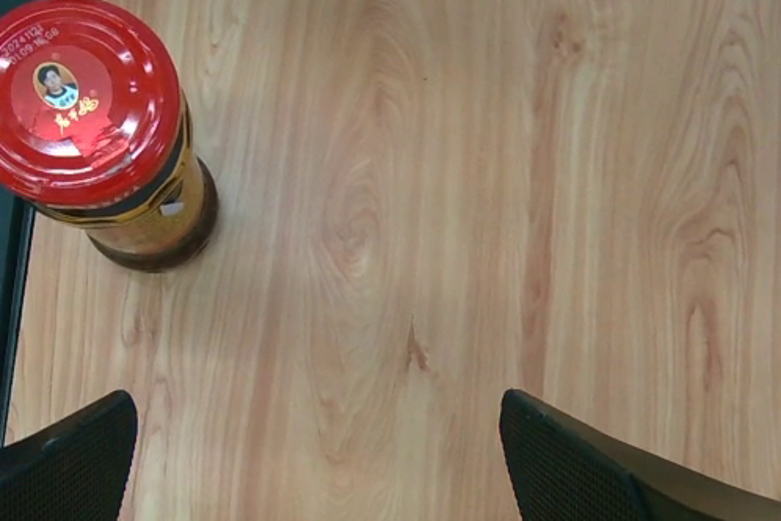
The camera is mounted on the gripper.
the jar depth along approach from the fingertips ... 3.4 in
